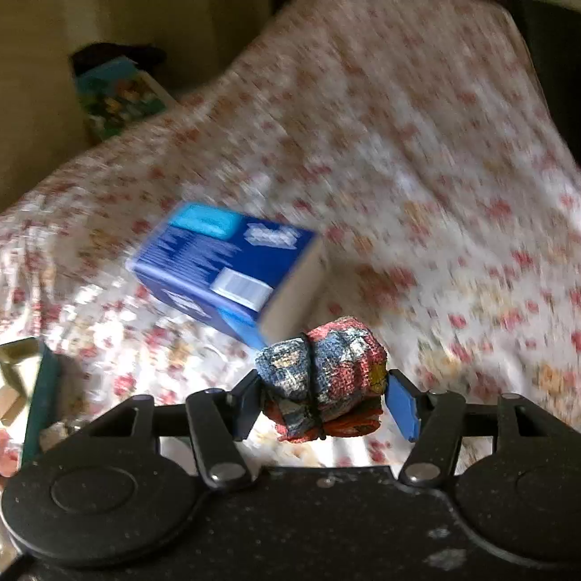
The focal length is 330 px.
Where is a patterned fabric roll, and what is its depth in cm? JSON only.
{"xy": [349, 376], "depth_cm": 12.5}
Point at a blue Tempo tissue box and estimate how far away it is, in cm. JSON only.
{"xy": [242, 275], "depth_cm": 23.1}
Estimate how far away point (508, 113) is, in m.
0.509
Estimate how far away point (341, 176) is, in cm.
43.5
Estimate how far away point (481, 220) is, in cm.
34.5
